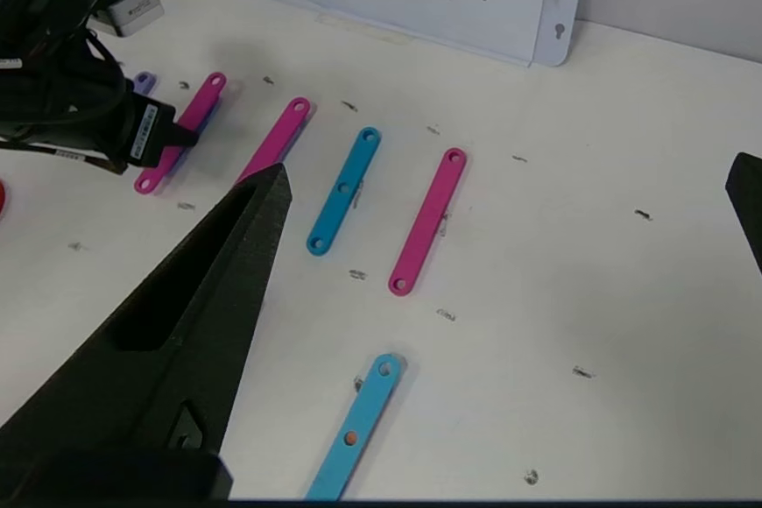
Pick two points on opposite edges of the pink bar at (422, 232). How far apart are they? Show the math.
True span ≈ 12.8 cm
Opposite edges: (396, 294), (458, 149)
Apparent span = sqrt((458 - 396)^2 + (294 - 149)^2) = 158 px
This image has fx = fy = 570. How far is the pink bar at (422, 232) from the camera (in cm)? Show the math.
Distance = focal length * true span / apparent span = 570 * 12.8 / 158 = 46.2 cm
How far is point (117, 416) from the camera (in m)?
0.073
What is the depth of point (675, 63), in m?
0.485
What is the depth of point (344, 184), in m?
0.469
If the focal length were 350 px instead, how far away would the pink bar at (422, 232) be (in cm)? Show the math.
Distance = focal length * true span / apparent span = 350 * 12.8 / 158 = 28.4 cm
